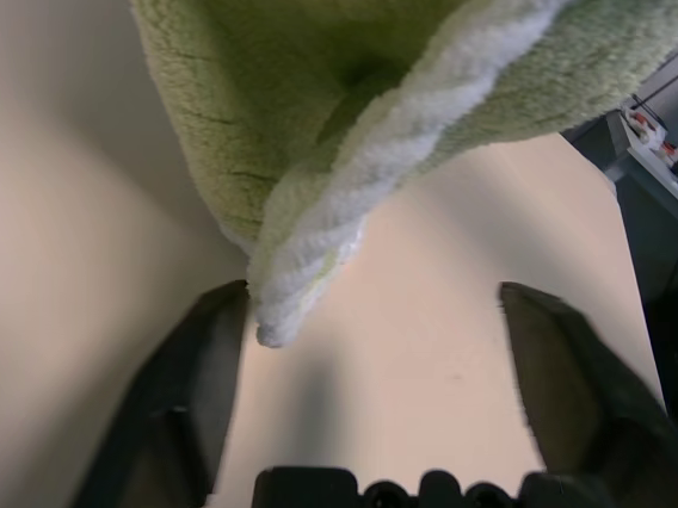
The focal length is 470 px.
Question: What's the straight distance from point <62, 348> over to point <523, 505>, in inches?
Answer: roughly 4.3 inches

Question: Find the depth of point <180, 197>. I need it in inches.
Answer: roughly 6.8 inches

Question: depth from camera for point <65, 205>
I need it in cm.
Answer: roughly 14.2 centimeters

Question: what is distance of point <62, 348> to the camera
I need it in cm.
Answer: roughly 11.8 centimeters

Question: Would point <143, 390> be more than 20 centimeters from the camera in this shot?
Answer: no

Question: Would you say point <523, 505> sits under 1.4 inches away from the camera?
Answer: no

